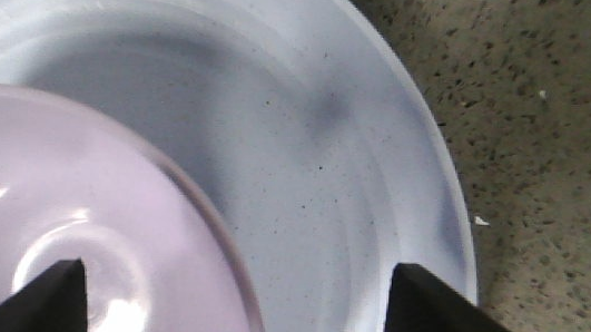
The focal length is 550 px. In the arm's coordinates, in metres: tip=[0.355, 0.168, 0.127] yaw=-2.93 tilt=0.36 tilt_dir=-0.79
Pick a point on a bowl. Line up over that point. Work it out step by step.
Bowl: at (10, 181)
Where the gripper would land: (242, 302)
Offset right in the image ≈ -0.079 m
Offset up in the image ≈ 0.020 m
Image right, in the arm's axes = (cos(yaw), sin(yaw)) = (cos(-2.93), sin(-2.93)) = (-0.978, -0.210)
Image up, in the arm's axes = (-sin(yaw), cos(yaw)) = (0.210, -0.978)
Move = offset right · image right + offset up · image up = -0.079 · (-0.978, -0.210) + 0.020 · (0.210, -0.978) = (0.081, -0.003) m
Goal = tip + move = (0.355, 0.168) + (0.081, -0.003) = (0.436, 0.165) m
Distance to move = √(0.081² + (-0.003)²) = 0.081 m
Lined up to begin with (within 0.02 m)? 0.081 ≥ 0.02, so no
